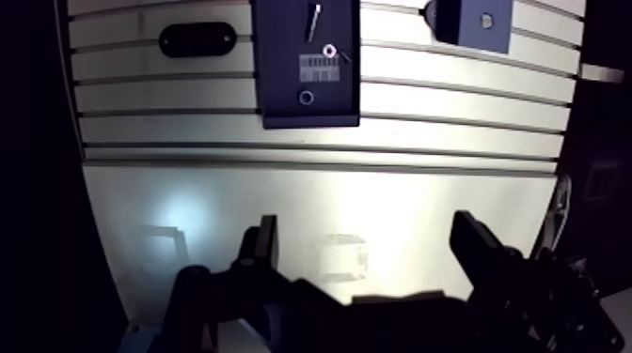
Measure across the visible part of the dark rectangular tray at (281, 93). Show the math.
Actual size ≈ 13.1 cm
Edge pixels: (255, 64), (359, 62)
Size in pixels = √((359 - 255)² + (64 - 62)²) = 104 px
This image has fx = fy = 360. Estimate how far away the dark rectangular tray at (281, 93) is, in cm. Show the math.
Distance = focal length · actual size / size in pixels = 360 · 13.1 / 104 = 45.3 cm
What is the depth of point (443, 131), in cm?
49.6
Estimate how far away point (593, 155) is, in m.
1.569
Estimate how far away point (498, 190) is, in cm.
52.7
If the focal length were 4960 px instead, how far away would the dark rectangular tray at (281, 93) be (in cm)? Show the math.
Distance = focal length · actual size / size in pixels = 4960 · 13.1 / 104 = 624.8 cm
